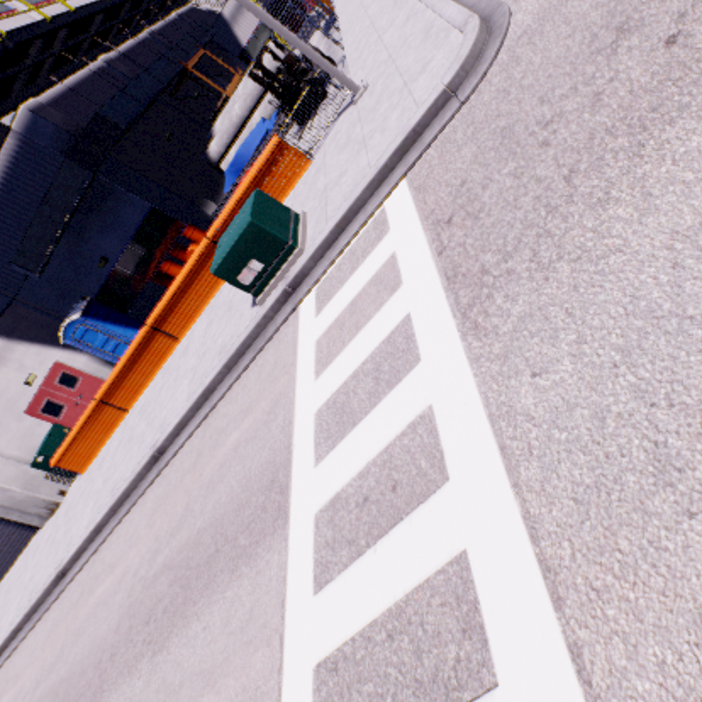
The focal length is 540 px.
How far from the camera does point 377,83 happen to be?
10952 mm

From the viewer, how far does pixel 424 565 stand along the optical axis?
4.18 m

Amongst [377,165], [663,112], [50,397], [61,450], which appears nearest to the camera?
[663,112]

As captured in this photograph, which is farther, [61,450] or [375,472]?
[61,450]

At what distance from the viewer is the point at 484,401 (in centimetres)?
435

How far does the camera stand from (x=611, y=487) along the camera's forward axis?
122 inches

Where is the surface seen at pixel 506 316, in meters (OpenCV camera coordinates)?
(1.36, -0.31, 4.55)

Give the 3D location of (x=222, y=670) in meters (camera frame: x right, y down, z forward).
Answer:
(-1.24, 3.19, 6.10)

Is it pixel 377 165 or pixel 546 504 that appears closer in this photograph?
pixel 546 504

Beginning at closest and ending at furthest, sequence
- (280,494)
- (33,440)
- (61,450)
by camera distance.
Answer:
(280,494), (61,450), (33,440)

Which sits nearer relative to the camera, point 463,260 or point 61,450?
point 463,260

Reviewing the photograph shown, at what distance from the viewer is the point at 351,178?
30.5 ft

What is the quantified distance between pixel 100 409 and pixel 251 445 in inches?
430

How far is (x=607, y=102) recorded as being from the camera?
455cm

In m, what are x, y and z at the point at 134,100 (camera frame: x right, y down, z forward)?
(-8.54, -10.13, 21.79)

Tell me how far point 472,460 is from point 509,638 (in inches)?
48.1

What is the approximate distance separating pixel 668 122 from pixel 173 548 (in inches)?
346

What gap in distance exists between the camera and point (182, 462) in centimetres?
1102

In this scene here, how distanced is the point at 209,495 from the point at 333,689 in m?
4.81

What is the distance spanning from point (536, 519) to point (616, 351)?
1.19 metres

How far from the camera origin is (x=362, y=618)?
4.55m

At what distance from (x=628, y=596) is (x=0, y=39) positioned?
19.2 metres

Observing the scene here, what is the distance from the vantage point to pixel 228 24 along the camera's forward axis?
3804 centimetres
